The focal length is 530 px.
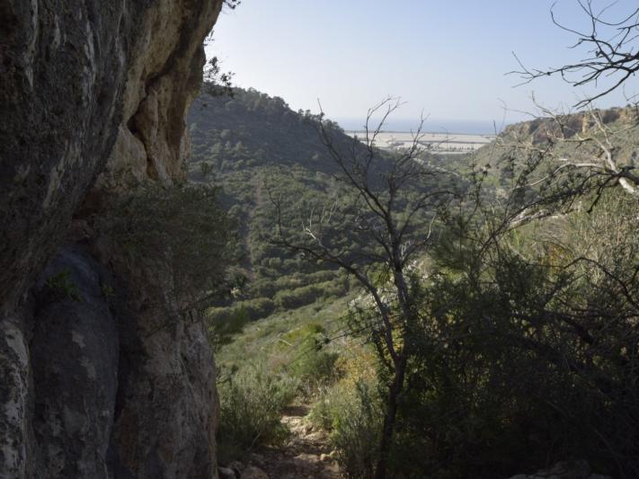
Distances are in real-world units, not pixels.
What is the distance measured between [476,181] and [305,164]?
105 ft

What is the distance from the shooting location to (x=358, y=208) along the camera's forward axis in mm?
5861

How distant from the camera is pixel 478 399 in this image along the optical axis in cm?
493

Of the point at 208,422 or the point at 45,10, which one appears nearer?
the point at 45,10

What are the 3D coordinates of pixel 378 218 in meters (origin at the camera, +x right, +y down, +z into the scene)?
(0.67, -0.24, 6.03)

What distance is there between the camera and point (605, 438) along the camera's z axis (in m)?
4.18

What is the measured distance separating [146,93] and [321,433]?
16.7 feet

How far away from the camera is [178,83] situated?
5.97m

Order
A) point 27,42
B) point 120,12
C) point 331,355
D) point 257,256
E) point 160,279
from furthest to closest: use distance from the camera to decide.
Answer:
point 257,256 → point 331,355 → point 160,279 → point 120,12 → point 27,42

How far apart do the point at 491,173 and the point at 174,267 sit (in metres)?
3.93

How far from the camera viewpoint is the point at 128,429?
3575 mm

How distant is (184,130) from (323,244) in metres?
2.43

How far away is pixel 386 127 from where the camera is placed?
569 cm

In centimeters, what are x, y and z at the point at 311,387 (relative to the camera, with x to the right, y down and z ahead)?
(-16, 290, 1032)

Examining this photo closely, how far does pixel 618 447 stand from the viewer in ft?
13.6

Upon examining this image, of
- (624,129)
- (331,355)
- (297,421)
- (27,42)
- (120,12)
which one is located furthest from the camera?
(331,355)

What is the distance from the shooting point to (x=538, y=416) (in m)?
4.70

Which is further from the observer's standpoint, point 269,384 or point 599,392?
point 269,384

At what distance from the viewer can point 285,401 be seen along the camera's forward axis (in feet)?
29.2

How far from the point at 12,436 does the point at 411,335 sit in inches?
142

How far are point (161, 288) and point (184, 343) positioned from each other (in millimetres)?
743

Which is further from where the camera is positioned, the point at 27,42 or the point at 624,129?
the point at 624,129

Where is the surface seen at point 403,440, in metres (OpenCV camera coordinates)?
(0.83, 2.01, 5.28)
